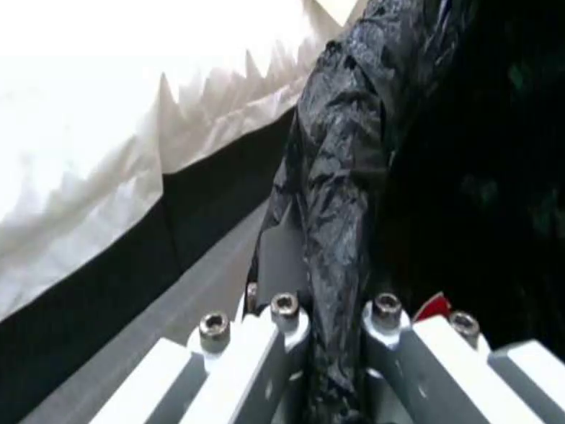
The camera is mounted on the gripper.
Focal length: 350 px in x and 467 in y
What's the distance between pixel (3,96) and the black liner located at (338,201)?
A: 31.2 centimetres
B: 52.5 centimetres
=> A
What's the distance between pixel (133,409) and pixel (240,30)?
A: 24.8 centimetres
B: 116.1 centimetres
C: 53.6 centimetres
D: 11.4 centimetres
=> C
What's the distance between pixel (537,69) and pixel (76,264)?
A: 96.2 centimetres
B: 25.2 centimetres
C: 61.6 centimetres
D: 39.4 centimetres
=> D
What's the distance between pixel (372,43) and pixel (170,208)?
A: 79.8 centimetres
B: 43.4 centimetres
=> B
Which has the lower depth value, pixel (3,96) or pixel (537,69)?
A: pixel (3,96)
B: pixel (537,69)
=> B
Depth estimate for the black liner located at (338,201), please.
A: 10.9 centimetres
B: 23.5 centimetres
=> A
